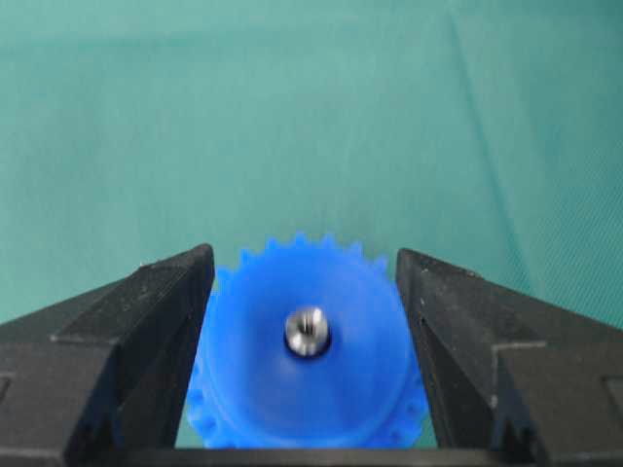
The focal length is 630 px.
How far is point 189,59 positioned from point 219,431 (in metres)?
0.169

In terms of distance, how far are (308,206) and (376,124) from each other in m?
0.049

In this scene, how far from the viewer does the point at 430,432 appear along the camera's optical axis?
8.23 inches

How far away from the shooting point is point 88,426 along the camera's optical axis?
8.4 cm

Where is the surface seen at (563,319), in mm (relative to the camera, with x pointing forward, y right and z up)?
(106, 43, -13)

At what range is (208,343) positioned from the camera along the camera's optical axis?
6.98 inches

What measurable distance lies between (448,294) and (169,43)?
20.8 centimetres

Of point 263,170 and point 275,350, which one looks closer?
point 275,350

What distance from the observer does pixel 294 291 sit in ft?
0.602

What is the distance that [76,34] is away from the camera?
28.5 cm

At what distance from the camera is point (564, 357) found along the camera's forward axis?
0.092m

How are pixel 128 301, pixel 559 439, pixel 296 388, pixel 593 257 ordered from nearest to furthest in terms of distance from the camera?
pixel 559 439 < pixel 128 301 < pixel 296 388 < pixel 593 257

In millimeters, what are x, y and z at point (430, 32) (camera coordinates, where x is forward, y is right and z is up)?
(286, 56, 95)

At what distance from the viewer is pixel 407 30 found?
28.6 centimetres

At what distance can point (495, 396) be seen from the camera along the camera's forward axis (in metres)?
0.095

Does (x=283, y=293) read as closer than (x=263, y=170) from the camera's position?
Yes

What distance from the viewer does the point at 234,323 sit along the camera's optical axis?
180 millimetres

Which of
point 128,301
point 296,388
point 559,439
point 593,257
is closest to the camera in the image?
point 559,439

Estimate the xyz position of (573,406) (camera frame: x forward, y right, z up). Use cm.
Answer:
(8.1, 3.4, -2.1)

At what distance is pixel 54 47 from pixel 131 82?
0.139 feet

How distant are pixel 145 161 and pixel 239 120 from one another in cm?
4.3

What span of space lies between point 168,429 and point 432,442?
0.107 meters

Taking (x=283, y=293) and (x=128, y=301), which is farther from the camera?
(x=283, y=293)
